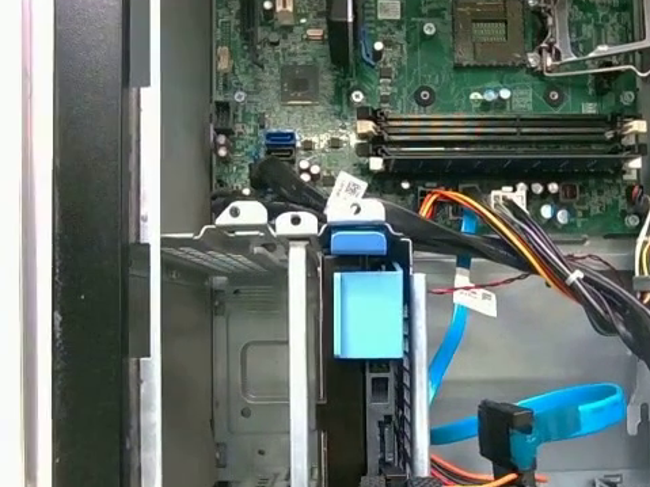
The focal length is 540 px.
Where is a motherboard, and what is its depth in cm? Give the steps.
Pixel: (395, 75)
Opposite edges: (213, 99), (637, 99)
Apparent size = 637 − 213 = 424 px
Real size ≈ 24.2 cm
Depth = focal length × real size ÷ apparent size = 540 × 24.2 ÷ 424 = 30.8 cm
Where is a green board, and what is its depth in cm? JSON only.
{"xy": [407, 11], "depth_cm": 30.9}
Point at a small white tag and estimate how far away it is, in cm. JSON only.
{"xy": [349, 187], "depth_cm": 23.0}
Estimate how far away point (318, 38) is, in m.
0.306
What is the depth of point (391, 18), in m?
0.309
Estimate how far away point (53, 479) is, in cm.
14.1
